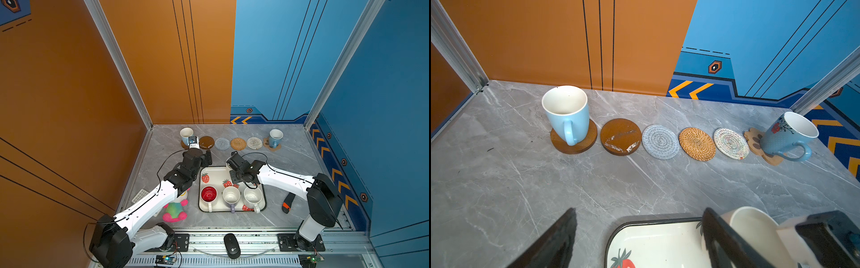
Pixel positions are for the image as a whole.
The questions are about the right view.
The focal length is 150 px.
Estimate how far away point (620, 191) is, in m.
0.32
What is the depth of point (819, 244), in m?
0.12
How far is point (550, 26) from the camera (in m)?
0.39
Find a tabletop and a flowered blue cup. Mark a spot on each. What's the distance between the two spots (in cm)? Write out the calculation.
Tabletop: at (524, 173), depth ≈ 31.3 cm
Flowered blue cup: at (786, 136), depth ≈ 38.2 cm
Difference in the image plane ≈ 61.7 cm
Depth difference = 38.2 − 31.3 = 6.9 cm
Total distance = √(difference in the image plane² + depth difference²) = √(61.7² + 6.9²) = 62.1 cm
